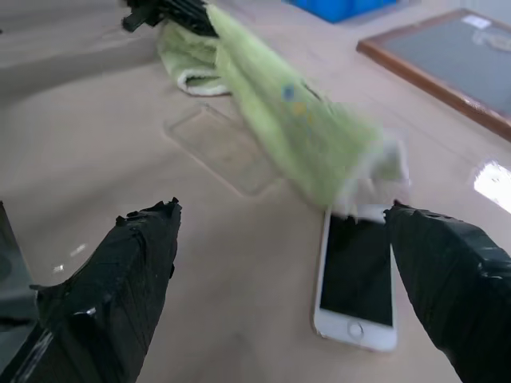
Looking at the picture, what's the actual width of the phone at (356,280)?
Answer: 5.6 centimeters.
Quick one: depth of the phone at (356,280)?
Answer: 22.1 centimeters.
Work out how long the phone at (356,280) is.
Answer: 9.4 centimeters.
